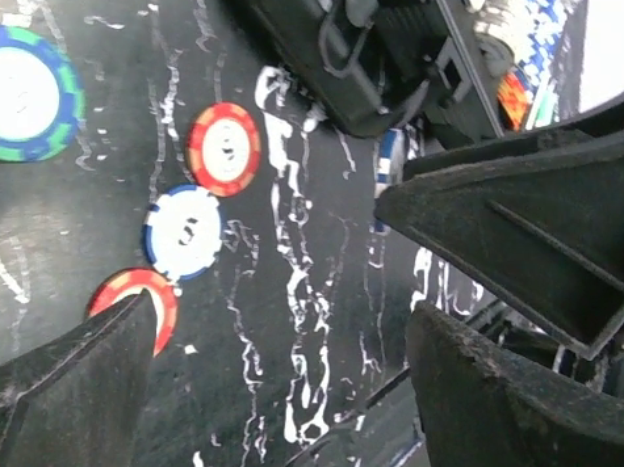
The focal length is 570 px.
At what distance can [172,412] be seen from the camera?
24.4 cm

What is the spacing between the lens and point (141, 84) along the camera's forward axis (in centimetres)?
20.8

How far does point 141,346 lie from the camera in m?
0.13

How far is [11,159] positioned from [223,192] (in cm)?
9.4

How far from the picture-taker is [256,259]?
273 mm

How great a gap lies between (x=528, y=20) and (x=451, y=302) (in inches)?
9.00

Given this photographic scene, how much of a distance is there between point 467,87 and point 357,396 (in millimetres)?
202

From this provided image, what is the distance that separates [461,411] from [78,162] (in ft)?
0.50

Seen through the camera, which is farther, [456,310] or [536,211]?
[456,310]

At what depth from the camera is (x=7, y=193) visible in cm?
17.5

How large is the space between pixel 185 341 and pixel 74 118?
0.351 ft

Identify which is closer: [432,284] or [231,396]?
[231,396]

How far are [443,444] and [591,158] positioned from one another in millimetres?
99

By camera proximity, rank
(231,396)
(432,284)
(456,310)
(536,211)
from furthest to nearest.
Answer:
(456,310)
(432,284)
(231,396)
(536,211)

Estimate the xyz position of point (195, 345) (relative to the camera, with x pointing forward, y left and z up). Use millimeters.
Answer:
(250, 52, -50)

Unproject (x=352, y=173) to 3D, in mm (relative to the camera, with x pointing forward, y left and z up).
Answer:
(326, -23, 34)

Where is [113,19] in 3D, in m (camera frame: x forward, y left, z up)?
(0.195, 0.069, 0.075)

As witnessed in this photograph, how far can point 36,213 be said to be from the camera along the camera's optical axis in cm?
18.4

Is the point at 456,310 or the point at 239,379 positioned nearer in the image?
the point at 239,379

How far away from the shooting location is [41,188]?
18.4 centimetres

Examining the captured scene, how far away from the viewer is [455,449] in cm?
10.4

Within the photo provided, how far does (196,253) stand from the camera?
23.8 cm

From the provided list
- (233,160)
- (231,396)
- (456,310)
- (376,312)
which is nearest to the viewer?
(233,160)
